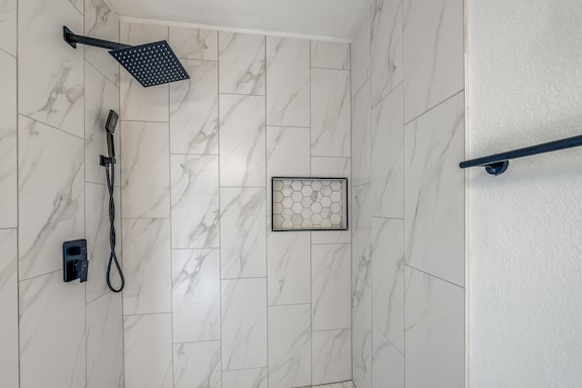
| distance camera to the recessed shower niche | 1.85 metres. |
| depth to the tile niche frame | 1.85 metres. |
| distance camera to the surface at (179, 180) | 1.69 metres. |
| camera proximity the rainfall shower head at pixel (138, 59) vs the marble-look wall tile at pixel (435, 192) | The marble-look wall tile. |
